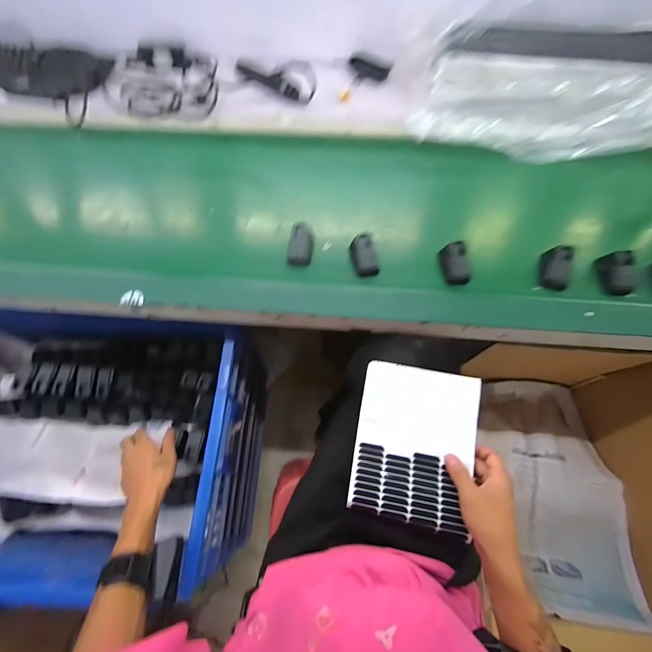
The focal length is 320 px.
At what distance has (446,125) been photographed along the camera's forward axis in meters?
0.63

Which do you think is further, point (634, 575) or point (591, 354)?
point (591, 354)

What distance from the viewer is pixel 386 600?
1.175 feet

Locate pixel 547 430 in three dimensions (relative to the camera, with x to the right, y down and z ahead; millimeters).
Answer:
(547, 258, 776)

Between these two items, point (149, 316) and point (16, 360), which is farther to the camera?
point (16, 360)

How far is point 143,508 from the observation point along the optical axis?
0.45 metres

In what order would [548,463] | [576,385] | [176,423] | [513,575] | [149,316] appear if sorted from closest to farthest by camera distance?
[513,575] → [149,316] → [176,423] → [548,463] → [576,385]

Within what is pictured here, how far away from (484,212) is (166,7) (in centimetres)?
139.1

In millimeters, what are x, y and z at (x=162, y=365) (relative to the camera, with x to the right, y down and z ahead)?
(-366, 88, 704)

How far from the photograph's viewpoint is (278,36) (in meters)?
0.98

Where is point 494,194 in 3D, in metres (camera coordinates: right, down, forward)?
(0.778, -0.606, 1.452)

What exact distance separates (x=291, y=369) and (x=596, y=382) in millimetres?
876

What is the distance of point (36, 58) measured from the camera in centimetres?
76.7

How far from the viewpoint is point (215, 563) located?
0.56m

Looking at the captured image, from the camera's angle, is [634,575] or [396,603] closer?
[396,603]

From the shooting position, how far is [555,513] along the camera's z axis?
2.362ft

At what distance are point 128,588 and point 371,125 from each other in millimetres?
883

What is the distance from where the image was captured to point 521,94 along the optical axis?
0.62 meters

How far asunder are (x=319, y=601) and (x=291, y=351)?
2.774ft

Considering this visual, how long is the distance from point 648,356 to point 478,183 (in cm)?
111.5

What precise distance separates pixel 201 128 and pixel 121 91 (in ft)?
0.71

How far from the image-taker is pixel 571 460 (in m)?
0.74

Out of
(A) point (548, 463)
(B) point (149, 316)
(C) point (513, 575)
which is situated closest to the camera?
(C) point (513, 575)
